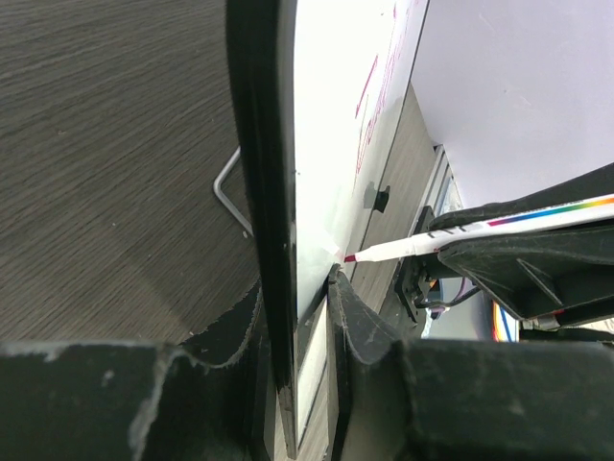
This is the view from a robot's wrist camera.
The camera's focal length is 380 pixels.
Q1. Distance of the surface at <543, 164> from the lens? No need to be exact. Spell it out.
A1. Twenty-eight inches.

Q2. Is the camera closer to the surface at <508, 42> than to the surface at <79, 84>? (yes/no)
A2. No.

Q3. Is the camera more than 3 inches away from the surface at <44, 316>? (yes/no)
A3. Yes.

